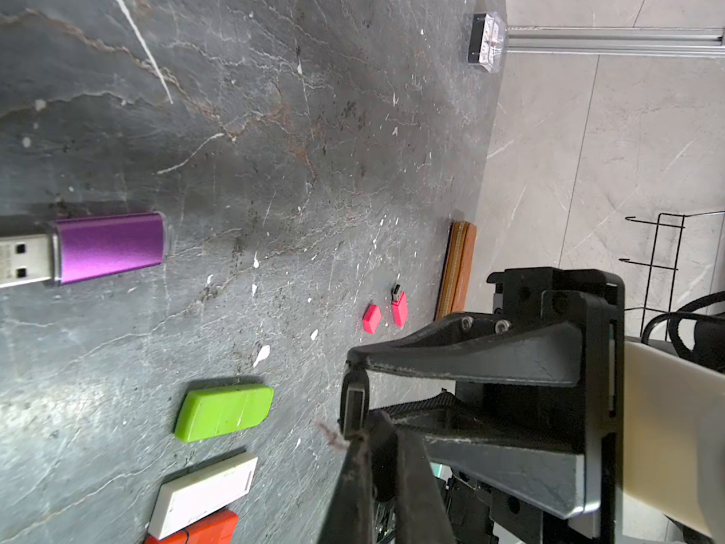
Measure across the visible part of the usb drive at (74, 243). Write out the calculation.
Real size ≈ 1.7 cm
Endpoints: (72, 218), (77, 281)
Apparent size = √((77 - 72)² + (281 - 218)²) = 63 px
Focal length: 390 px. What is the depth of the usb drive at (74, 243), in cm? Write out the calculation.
Distance from the camera = focal length × real size / apparent size = 390 × 1.7 / 63 = 10.5 cm
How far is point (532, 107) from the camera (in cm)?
83.9
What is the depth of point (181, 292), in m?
0.152
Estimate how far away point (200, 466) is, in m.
0.180
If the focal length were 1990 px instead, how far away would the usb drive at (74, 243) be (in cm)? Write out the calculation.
Distance from the camera = focal length × real size / apparent size = 1990 × 1.7 / 63 = 53.7 cm
